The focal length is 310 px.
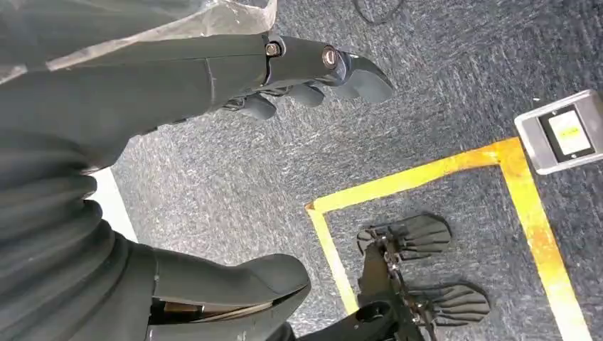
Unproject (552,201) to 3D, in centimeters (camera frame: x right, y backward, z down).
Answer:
(44.9, -54.9, 5.3)

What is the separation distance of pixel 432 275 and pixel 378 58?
51.3 centimetres

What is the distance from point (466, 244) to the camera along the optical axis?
655mm

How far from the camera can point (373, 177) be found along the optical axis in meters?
0.745

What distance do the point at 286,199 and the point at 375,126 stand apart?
0.364 m

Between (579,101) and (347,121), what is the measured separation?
0.432 metres

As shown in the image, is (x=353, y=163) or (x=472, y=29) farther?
(x=353, y=163)

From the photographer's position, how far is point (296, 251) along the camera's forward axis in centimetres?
95.4

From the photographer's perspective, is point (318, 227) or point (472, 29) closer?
point (472, 29)

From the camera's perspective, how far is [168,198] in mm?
1333

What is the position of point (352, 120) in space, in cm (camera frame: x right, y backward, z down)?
(11.0, -74.0, -12.6)

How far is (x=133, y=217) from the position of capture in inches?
61.88

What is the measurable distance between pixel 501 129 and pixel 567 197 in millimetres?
161

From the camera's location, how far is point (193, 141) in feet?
3.735

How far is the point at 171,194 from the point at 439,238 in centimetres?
109.2

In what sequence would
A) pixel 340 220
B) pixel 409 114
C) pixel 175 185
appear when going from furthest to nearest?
pixel 175 185, pixel 340 220, pixel 409 114

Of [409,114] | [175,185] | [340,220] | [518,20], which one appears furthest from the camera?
[175,185]

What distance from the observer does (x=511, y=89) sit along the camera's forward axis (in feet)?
1.785

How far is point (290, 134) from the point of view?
86.2cm

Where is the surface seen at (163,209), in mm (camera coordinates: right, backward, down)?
(-652, -1379, 171)

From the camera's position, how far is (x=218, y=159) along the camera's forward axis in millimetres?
1077

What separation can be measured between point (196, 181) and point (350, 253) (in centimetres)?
67.7

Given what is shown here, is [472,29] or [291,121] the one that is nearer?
[472,29]
